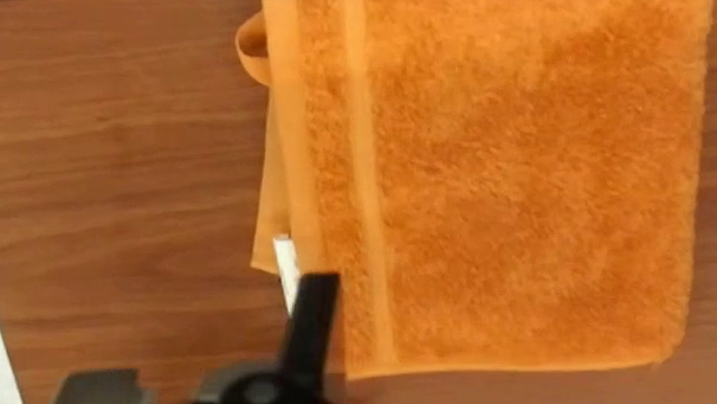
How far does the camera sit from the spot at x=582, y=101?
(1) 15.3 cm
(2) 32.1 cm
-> (2) 32.1 cm
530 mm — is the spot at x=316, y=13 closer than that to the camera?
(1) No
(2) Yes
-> (2) Yes
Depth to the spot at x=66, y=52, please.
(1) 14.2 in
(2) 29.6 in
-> (1) 14.2 in
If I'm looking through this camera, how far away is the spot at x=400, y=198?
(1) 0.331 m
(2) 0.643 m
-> (1) 0.331 m
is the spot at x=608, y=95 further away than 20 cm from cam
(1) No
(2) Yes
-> (2) Yes
